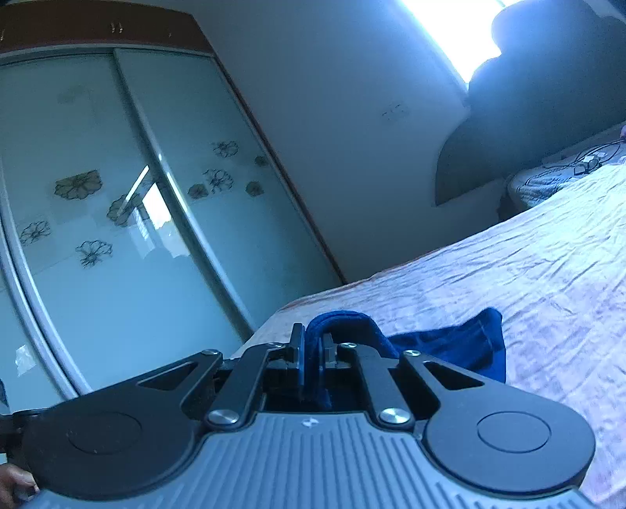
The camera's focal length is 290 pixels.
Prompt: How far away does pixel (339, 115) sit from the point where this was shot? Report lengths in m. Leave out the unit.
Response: 1.442

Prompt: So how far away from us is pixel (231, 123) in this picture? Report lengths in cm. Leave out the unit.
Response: 154.2

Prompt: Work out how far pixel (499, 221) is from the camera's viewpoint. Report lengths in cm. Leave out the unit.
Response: 120.9

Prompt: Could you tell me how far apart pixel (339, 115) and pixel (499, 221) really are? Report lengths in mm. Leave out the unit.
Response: 997

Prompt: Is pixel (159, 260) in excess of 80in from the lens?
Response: No.

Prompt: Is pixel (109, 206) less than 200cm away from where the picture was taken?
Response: Yes.

